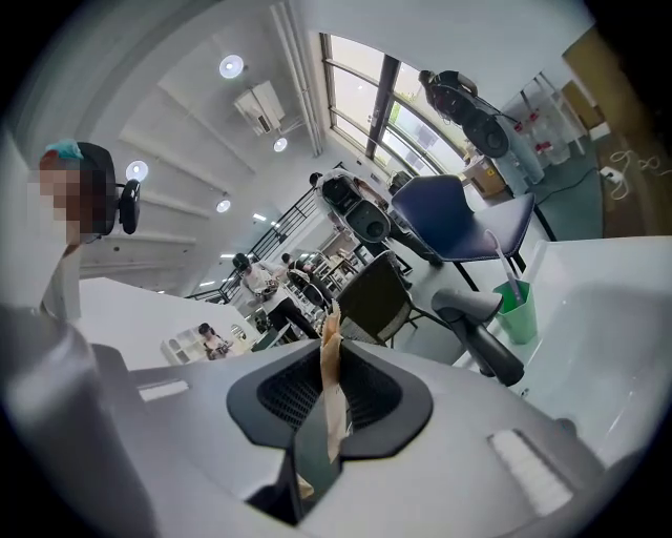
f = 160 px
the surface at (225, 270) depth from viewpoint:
5.6 metres
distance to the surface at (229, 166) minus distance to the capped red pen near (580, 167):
No capped red pen visible
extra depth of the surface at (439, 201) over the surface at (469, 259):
0.2 metres
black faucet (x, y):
(478, 330)
